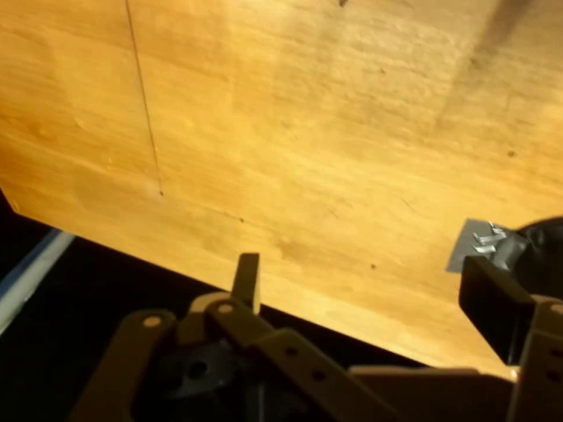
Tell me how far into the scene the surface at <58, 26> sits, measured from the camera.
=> The surface at <58, 26> sits about 0.324 m away.
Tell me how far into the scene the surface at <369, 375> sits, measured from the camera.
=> The surface at <369, 375> sits about 0.094 m away.
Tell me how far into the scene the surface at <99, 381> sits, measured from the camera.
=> The surface at <99, 381> sits about 0.088 m away.
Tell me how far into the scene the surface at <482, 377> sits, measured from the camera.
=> The surface at <482, 377> sits about 0.094 m away.
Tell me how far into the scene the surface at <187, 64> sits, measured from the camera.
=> The surface at <187, 64> sits about 0.310 m away.
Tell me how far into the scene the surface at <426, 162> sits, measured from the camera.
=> The surface at <426, 162> sits about 0.305 m away.
